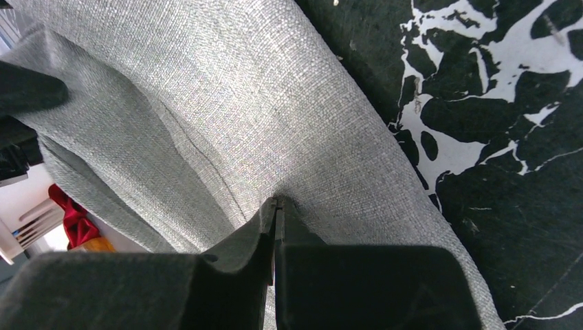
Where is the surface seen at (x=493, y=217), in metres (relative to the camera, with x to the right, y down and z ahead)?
(0.063, 0.016, 0.093)

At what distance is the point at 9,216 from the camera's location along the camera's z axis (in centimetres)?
60.8

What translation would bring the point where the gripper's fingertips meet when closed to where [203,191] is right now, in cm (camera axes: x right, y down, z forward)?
(-4.0, -0.5, 1.2)

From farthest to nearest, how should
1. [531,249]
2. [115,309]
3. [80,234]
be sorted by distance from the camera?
[80,234]
[531,249]
[115,309]

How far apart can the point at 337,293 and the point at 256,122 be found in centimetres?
10.4

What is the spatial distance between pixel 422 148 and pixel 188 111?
0.106 metres

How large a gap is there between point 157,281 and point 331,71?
3.36 inches

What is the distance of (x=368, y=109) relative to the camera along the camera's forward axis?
0.101 meters

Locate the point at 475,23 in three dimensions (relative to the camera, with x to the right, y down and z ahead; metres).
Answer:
(0.047, -0.037, 0.075)

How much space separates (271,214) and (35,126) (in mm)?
101

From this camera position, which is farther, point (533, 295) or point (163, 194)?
point (163, 194)

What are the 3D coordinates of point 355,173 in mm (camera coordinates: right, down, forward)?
(24, 2, 113)

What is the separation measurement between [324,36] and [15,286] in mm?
102

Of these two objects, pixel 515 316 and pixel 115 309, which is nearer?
pixel 115 309

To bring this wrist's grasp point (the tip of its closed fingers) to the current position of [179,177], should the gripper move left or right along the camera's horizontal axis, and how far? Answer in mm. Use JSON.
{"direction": "left", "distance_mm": 50}

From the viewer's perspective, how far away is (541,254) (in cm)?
8.8

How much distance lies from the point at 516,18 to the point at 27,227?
0.882m

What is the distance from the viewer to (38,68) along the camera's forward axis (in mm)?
134

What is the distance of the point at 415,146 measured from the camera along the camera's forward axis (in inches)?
3.93

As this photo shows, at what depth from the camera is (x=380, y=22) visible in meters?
0.090

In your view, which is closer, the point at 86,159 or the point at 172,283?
the point at 172,283

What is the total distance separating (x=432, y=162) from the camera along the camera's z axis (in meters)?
0.098

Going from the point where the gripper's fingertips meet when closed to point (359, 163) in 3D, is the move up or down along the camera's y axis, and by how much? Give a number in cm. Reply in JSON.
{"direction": "up", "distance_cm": 1.9}

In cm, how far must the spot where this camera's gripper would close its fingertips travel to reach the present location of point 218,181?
3.5

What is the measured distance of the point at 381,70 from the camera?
0.317 ft

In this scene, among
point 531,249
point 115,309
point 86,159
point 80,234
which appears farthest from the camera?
point 80,234

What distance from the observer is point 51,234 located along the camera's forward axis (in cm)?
80.8
